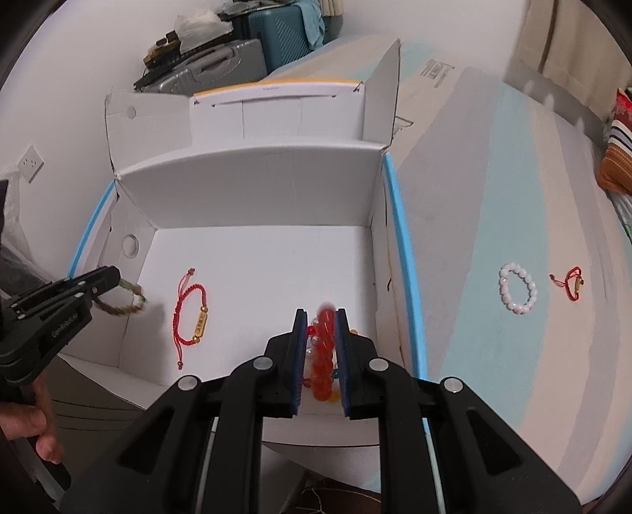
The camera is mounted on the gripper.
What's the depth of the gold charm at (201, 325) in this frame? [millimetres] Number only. 242
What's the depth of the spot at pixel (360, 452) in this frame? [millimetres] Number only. 183
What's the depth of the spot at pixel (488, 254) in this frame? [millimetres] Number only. 276
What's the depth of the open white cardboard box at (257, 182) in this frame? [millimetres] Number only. 246
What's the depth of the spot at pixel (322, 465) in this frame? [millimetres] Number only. 179
